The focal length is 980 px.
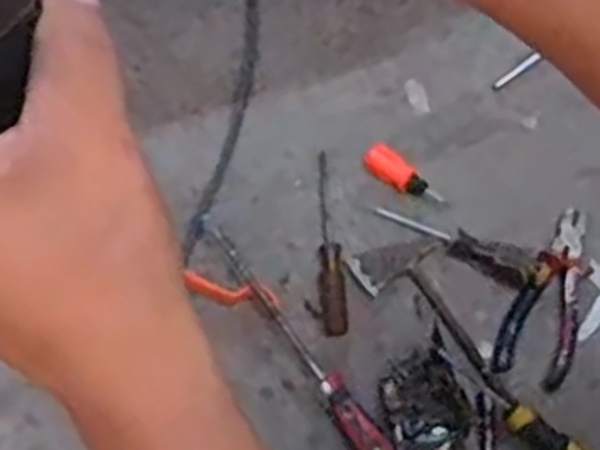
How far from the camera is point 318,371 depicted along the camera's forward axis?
3.017 ft

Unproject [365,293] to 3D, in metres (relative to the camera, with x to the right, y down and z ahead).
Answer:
(0.065, 0.067, 0.951)

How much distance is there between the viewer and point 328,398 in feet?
2.92

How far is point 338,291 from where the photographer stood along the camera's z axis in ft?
3.11

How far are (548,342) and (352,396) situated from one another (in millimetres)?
194

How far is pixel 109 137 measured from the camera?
0.927 feet

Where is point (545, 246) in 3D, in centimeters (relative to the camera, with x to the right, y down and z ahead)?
(24.7, 2.2, 97.7)

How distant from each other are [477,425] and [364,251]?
20.1 centimetres

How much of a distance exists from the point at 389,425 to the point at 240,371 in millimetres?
147

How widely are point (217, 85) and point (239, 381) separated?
31.3 cm

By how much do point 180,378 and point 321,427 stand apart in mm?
605

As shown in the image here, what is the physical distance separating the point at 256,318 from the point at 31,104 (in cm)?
66.0

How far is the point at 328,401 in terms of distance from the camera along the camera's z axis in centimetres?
89.1

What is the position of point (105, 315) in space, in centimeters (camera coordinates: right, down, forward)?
(-5.6, 2.7, 28.6)

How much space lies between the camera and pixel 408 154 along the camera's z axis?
1.01m

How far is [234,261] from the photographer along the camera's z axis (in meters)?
0.94

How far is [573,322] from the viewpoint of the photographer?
92.2 cm

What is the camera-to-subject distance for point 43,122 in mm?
278
